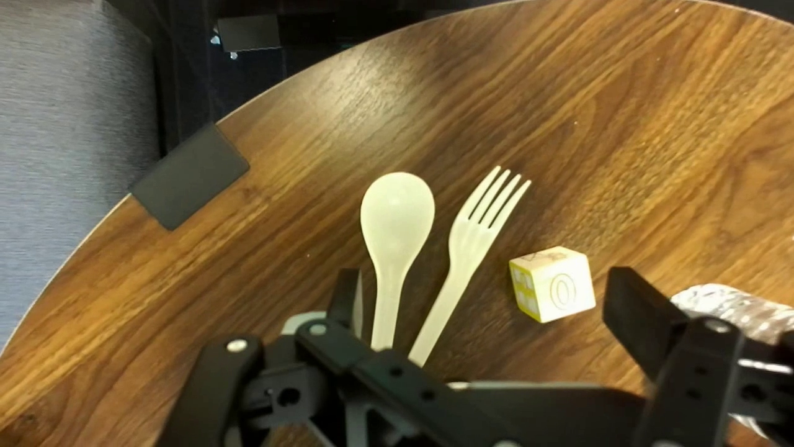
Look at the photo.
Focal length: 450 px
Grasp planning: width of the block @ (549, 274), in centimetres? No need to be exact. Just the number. 4
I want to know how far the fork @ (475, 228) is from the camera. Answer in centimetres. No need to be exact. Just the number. 24
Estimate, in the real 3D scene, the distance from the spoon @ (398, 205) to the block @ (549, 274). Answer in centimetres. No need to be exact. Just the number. 8
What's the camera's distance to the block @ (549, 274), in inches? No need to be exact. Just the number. 9
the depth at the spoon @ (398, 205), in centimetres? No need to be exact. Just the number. 23
